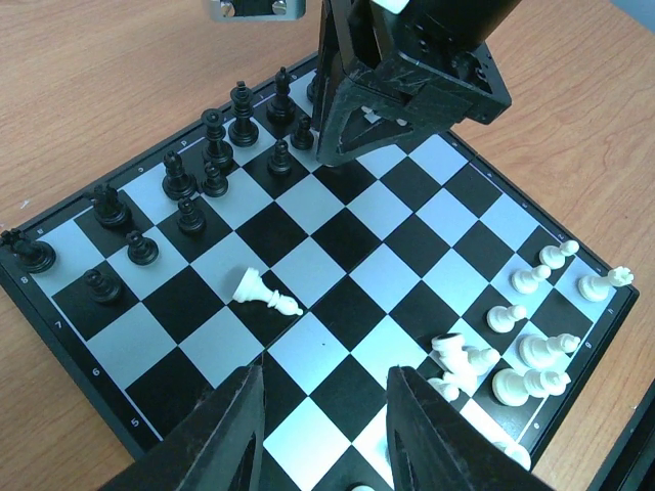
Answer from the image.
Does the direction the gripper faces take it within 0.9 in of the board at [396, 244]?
no

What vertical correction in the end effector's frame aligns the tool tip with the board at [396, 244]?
down 1.2 in

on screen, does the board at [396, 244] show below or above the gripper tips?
above

